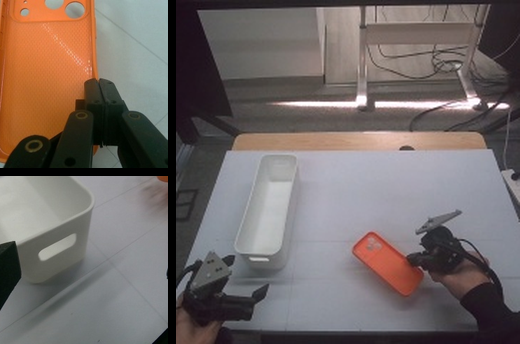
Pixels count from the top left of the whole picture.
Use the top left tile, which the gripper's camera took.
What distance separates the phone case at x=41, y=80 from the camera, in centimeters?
11.9 centimeters

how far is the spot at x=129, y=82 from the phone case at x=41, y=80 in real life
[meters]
0.080 meters

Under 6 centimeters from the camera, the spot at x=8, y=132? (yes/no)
No

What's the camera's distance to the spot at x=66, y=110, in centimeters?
11.0 centimeters

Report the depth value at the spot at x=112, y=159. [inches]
5.1 inches

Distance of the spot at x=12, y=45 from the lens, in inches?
5.0 inches

